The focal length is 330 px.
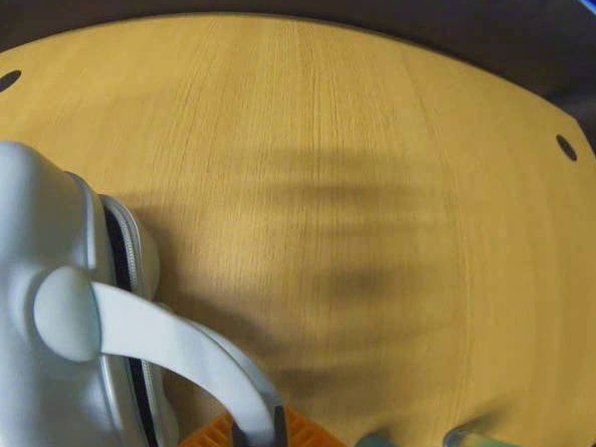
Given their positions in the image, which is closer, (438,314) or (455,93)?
(438,314)

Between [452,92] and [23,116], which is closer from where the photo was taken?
[23,116]

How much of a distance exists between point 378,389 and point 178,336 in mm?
167

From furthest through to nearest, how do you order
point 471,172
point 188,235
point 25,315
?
point 471,172, point 188,235, point 25,315

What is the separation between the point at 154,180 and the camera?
23.4 centimetres

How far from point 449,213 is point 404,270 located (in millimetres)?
79

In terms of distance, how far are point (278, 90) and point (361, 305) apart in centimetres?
22.9

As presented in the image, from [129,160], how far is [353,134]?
19.3 centimetres

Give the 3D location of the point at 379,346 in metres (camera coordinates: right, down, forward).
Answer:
(0.062, 0.099, 0.213)

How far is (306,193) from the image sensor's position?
0.814 feet

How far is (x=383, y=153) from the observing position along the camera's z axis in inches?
10.85

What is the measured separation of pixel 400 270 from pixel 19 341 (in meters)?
0.242

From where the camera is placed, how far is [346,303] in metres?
0.221

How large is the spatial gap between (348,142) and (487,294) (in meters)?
0.194

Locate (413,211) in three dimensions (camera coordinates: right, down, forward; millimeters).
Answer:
(97, -14, 259)

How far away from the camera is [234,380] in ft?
0.350

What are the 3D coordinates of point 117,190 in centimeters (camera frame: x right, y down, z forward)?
(-14.1, -3.6, 22.7)

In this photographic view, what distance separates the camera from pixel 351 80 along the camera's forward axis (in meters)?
0.305

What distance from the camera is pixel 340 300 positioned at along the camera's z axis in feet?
0.726

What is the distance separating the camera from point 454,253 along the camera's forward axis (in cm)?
25.2

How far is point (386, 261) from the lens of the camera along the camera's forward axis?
23.8cm

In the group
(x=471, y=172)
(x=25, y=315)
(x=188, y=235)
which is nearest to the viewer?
(x=25, y=315)

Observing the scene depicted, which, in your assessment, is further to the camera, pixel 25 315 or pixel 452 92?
pixel 452 92
